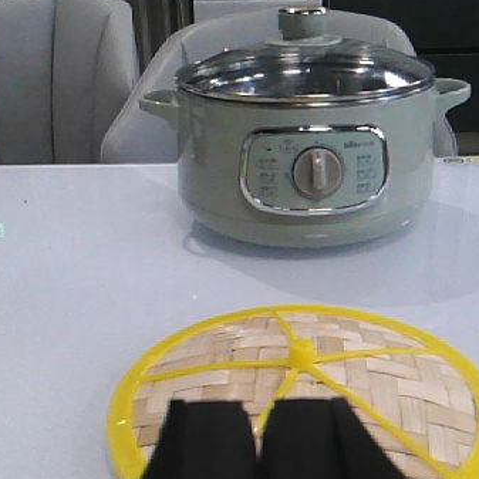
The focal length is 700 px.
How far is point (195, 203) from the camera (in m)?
0.63
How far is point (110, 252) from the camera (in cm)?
64.4
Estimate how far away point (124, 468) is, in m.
0.35
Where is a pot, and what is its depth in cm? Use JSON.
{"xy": [304, 130], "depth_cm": 55.2}
